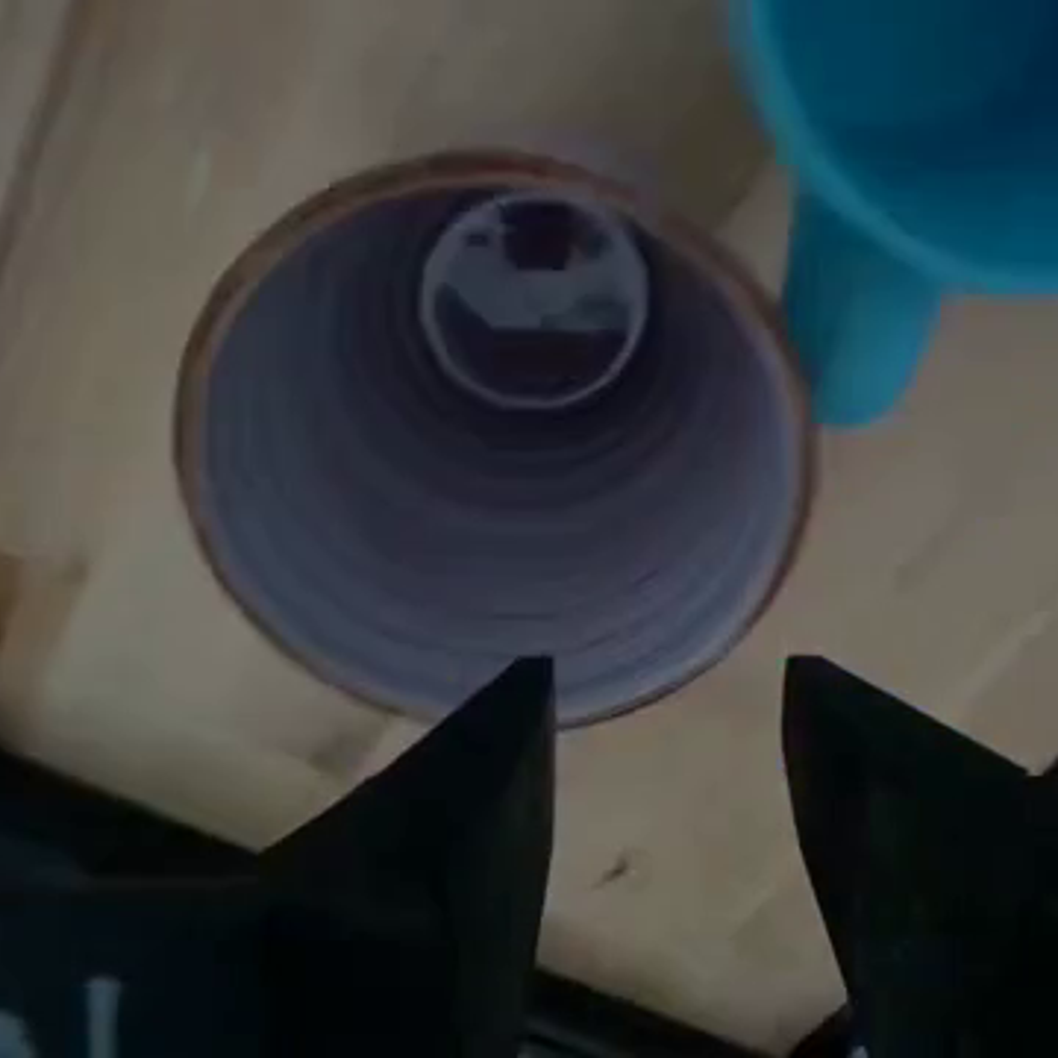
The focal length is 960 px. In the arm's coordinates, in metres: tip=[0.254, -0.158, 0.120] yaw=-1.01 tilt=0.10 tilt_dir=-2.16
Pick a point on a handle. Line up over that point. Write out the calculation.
Handle: pixel (859, 298)
Going straight down, the gripper lands at: (649, 545)
Gap right in the image: about 0.028 m
Gap up in the image: about 0.039 m
Image right, in the arm's axes = (cos(yaw), sin(yaw)) = (cos(-1.01), sin(-1.01)) = (0.532, -0.847)
Image up, in the arm's axes = (-sin(yaw), cos(yaw)) = (0.847, 0.532)
Move = gap right * image right + gap up * image up = 0.028 * (0.532, -0.847) + 0.039 * (0.847, 0.532) = (0.048, -0.003) m
Goal = tip + move = (0.254, -0.158) + (0.048, -0.003) = (0.302, -0.161) m
Length of the move = sqrt(0.048^2 + (-0.003)^2) = 0.048 m
Lined up already (within 0.02 m)? 0.048 >= 0.02, so no
